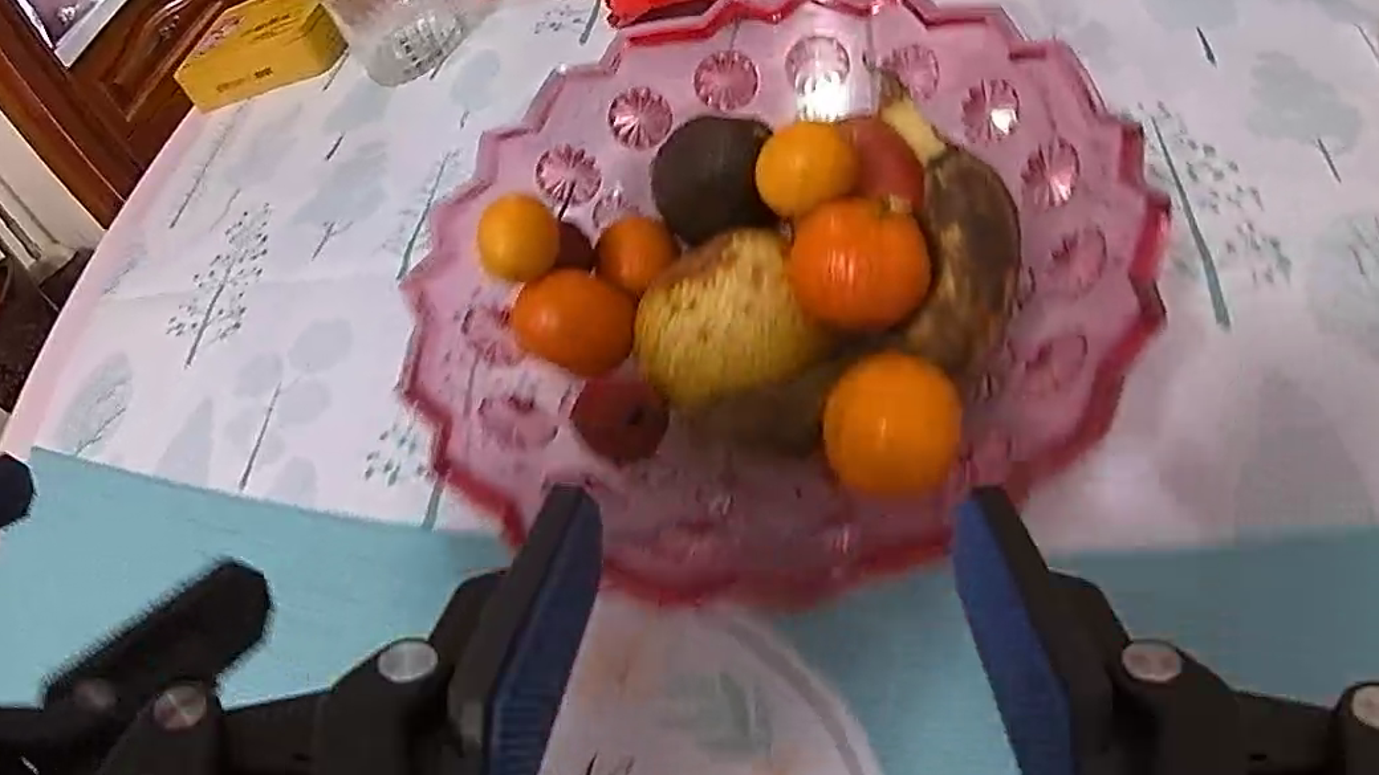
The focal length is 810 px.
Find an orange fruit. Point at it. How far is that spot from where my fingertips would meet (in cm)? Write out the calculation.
Where the fingertips would meet: pixel (782, 514), depth ≈ 12.9 cm
Orange fruit: pixel (894, 411), depth ≈ 21.6 cm
Ahead = object depth - fingertip depth = 21.6 - 12.9 = 8.7 cm
Right of the fingertips ≈ 3.1 cm
Down from the fingertips ≈ -0.4 cm
Straight-line distance = √(ahead² + right² + down²) = √(8.7² + 3.1² + (-0.4)²) = 9.2 cm
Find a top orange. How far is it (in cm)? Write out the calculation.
Pixel: (806, 166)
Edge pixels: (758, 186), (851, 145)
Size in the image = √((851 - 758)² + (186 - 145)²) = 102 px
Real size ≈ 3.4 cm
Depth = focal length · real size / size in the image = 810 · 3.4 / 102 = 27.0 cm
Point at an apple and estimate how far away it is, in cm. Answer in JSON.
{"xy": [894, 172], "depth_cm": 28.4}
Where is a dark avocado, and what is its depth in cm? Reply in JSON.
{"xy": [703, 178], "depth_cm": 29.6}
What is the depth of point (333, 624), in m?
0.28
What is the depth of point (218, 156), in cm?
53.8
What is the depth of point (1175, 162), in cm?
33.9
